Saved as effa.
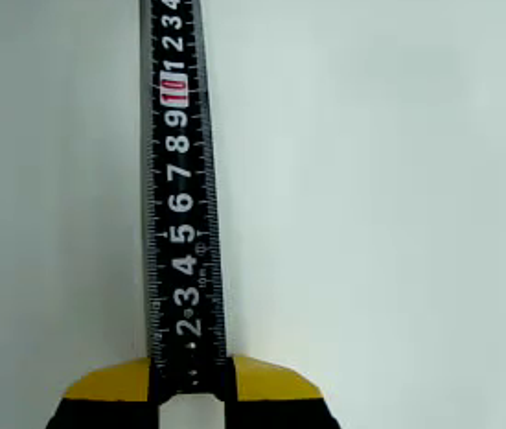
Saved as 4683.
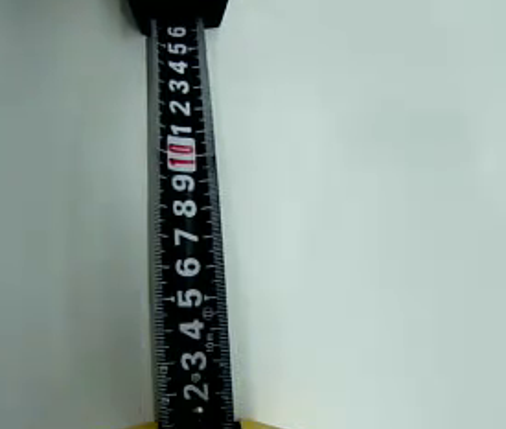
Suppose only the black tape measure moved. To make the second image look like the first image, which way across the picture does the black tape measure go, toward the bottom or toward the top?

Toward the top.

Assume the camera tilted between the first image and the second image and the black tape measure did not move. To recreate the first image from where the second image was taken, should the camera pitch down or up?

Down.

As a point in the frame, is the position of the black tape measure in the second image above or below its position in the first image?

Below.

